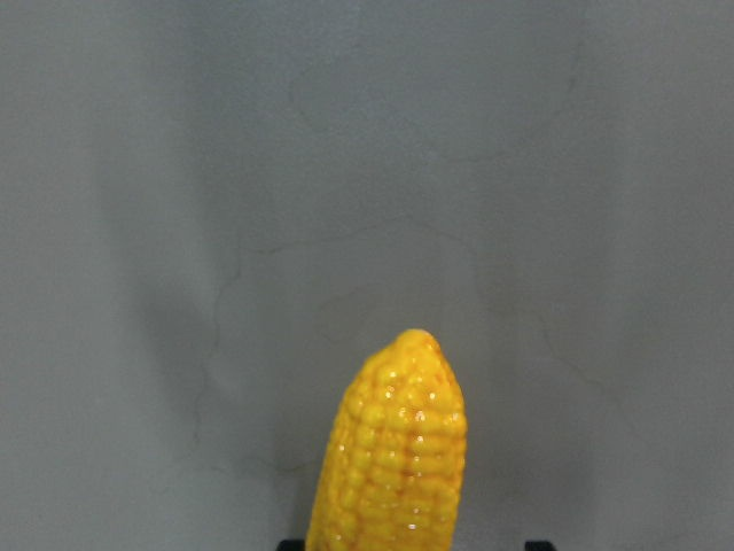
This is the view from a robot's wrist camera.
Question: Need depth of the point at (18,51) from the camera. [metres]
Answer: 0.144m

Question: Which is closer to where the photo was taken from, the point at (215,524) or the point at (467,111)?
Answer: The point at (467,111)

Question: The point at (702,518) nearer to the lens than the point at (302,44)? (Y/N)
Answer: N

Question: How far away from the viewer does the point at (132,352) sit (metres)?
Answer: 0.158m

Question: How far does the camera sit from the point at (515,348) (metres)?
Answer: 0.156m

